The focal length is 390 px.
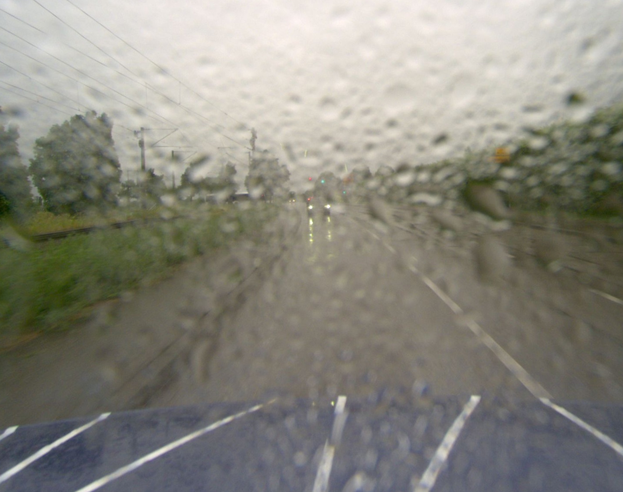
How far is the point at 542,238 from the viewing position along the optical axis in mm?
12097

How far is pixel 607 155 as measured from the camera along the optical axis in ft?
40.1

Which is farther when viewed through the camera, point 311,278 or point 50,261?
point 311,278

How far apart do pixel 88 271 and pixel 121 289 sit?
688mm

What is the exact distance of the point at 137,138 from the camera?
3225 cm

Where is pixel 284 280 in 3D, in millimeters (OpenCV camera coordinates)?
(-482, 652, 8146)

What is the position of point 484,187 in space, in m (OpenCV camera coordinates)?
(11.22, -3.79, 24.18)

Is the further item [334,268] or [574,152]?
[574,152]

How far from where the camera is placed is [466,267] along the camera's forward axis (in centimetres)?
835

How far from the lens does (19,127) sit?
81.3ft

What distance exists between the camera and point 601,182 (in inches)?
526

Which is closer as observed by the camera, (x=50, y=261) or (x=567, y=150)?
(x=50, y=261)

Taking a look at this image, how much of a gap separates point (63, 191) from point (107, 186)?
3.11 metres

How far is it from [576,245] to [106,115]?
37048 mm

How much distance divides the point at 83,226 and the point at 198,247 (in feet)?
53.3

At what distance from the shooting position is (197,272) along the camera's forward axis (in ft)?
27.9

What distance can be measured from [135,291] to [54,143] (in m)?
32.7

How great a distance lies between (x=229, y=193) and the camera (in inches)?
3157

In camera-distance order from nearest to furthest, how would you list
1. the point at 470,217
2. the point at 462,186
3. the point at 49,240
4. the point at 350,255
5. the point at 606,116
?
the point at 350,255 → the point at 606,116 → the point at 49,240 → the point at 470,217 → the point at 462,186

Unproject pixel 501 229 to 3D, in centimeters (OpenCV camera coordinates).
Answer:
(764, -67, 1516)

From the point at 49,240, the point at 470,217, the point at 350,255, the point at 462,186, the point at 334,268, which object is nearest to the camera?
the point at 334,268

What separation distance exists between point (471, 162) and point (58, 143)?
31.9m

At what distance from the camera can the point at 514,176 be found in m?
19.9
